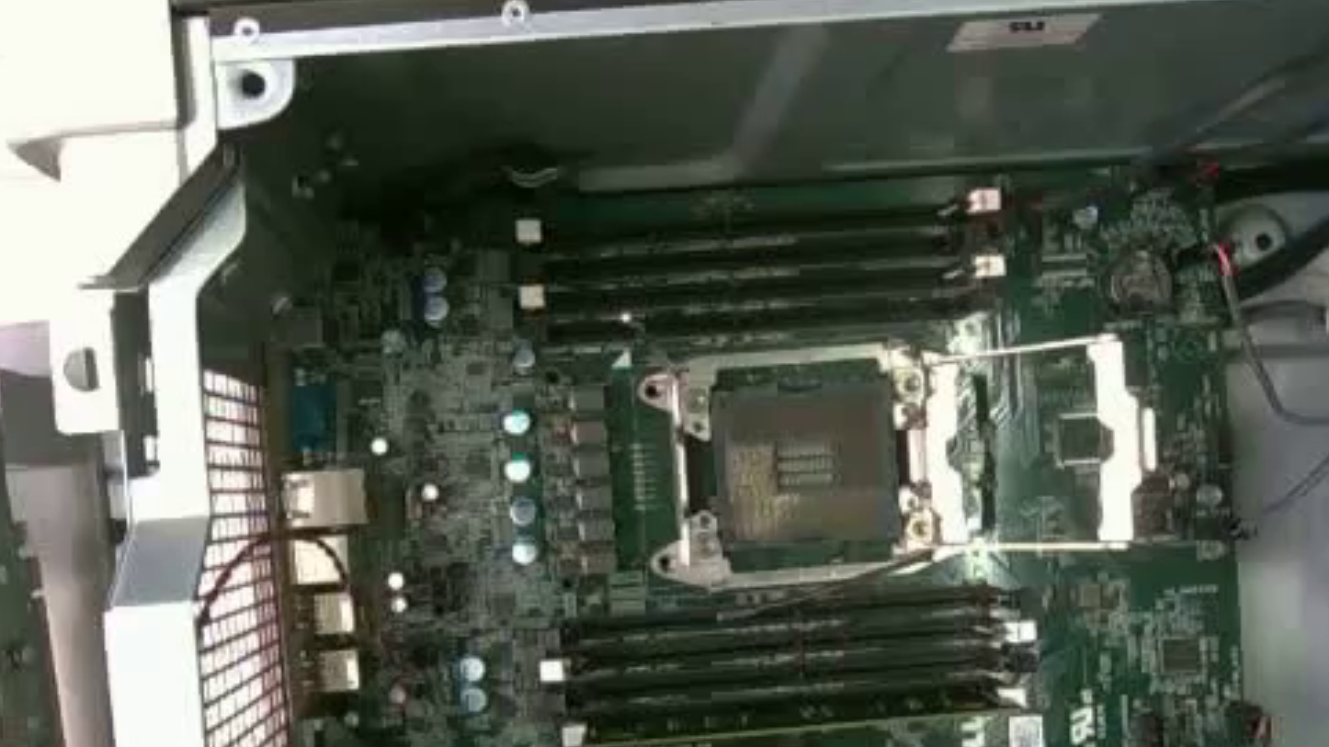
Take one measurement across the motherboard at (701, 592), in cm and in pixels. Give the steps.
Actual size ≈ 30.7 cm
Opposite edges: (296, 592), (1233, 592)
Apparent size = 1233 - 296 = 937 px
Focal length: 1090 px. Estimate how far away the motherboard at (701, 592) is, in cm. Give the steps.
Distance = focal length * actual size / apparent size = 1090 * 30.7 / 937 = 35.7 cm
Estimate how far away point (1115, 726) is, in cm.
36.1
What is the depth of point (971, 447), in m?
0.353
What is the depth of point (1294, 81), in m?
0.269
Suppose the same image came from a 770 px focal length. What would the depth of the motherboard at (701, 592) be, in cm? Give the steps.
Distance = focal length * actual size / apparent size = 770 * 30.7 / 937 = 25.2 cm
